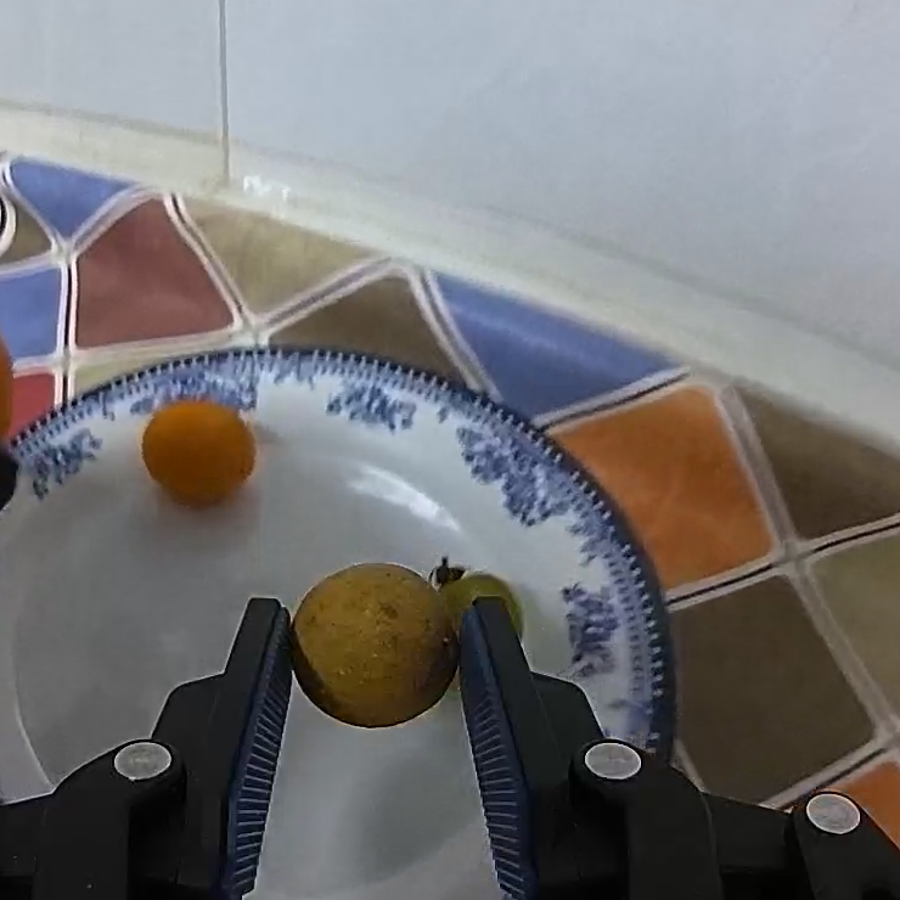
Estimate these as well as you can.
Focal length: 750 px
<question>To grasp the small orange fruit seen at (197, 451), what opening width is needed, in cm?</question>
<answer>3.7 centimeters</answer>
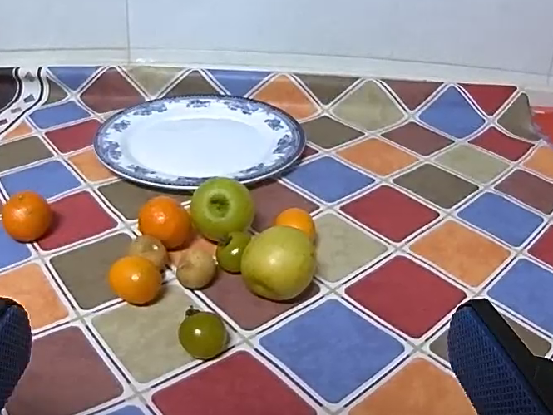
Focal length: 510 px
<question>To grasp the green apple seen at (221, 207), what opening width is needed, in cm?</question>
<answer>4.9 centimeters</answer>
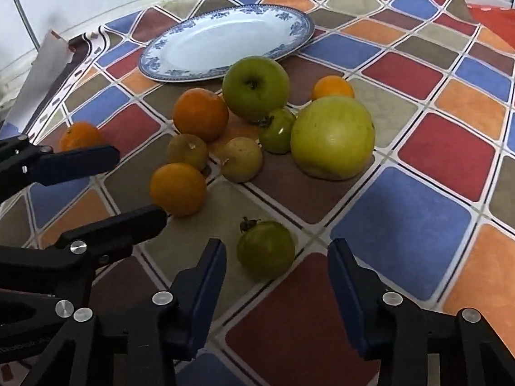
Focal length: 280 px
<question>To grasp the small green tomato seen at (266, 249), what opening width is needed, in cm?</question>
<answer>2.9 centimeters</answer>
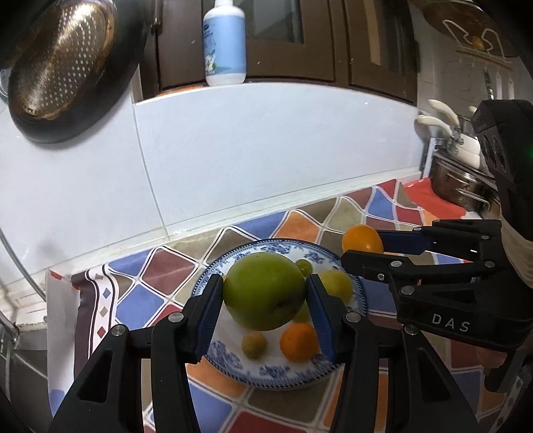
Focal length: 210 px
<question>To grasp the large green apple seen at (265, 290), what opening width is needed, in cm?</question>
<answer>4.7 centimeters</answer>
